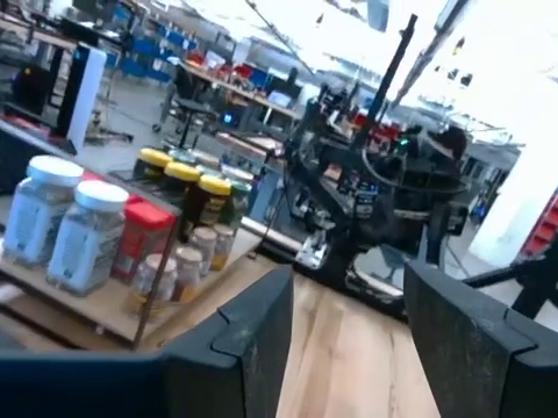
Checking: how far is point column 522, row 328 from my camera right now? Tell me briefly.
Maybe 6.1 cm.
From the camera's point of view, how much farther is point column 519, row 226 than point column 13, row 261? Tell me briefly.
That's about 334.6 cm.
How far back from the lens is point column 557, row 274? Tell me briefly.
Close to 63.9 cm.
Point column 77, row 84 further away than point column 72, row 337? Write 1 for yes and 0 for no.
1
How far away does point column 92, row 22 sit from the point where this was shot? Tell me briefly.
That's 349.7 cm.
